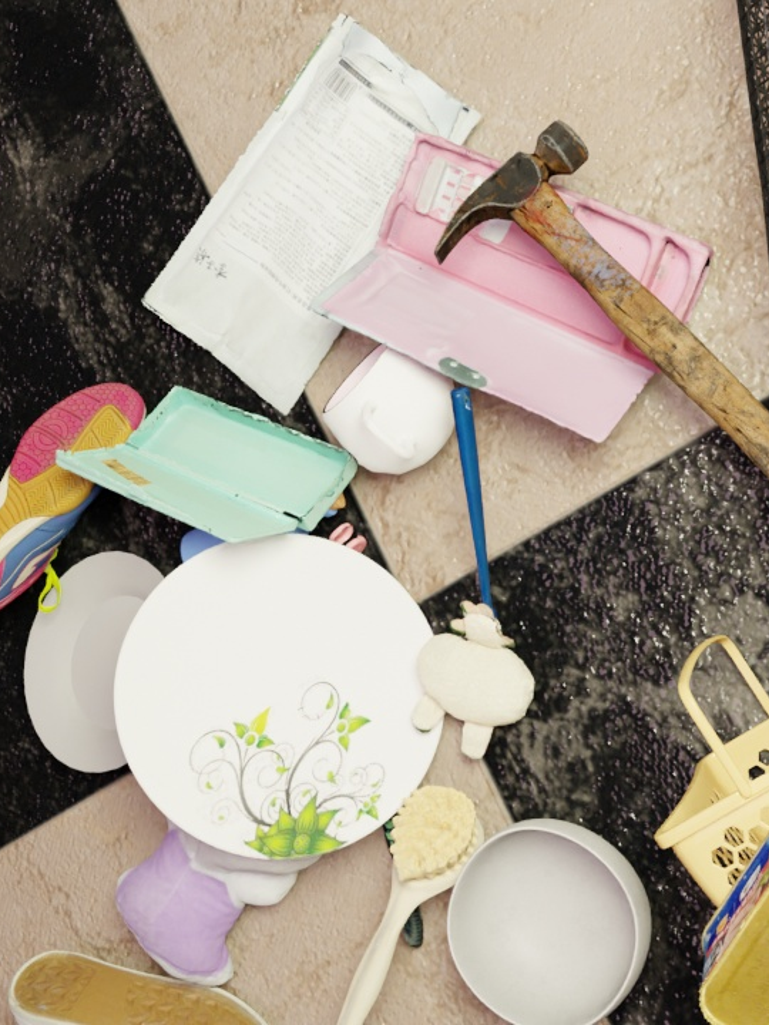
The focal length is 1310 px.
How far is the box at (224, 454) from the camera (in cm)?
95.7
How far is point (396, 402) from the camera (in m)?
0.869
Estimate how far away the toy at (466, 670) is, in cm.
90.8
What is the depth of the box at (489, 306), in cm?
89.6
